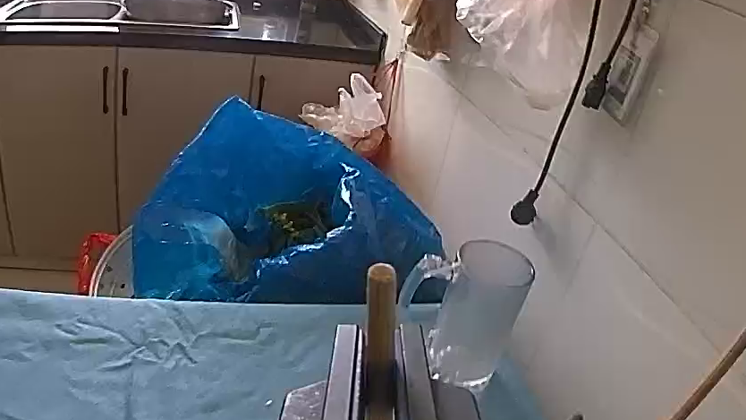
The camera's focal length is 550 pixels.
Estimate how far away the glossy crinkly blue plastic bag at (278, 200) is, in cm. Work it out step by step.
Real span ~ 40.6 cm
Edges: (150, 197), (415, 205)
Span in the image = sqrt((415 - 150)**2 + (205 - 197)**2) = 265 px
Depth = focal length * real span / span in the image = 550 * 40.6 / 265 = 84.3 cm
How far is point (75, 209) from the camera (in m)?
1.44
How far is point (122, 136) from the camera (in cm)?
137.9
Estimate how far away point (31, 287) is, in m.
1.43
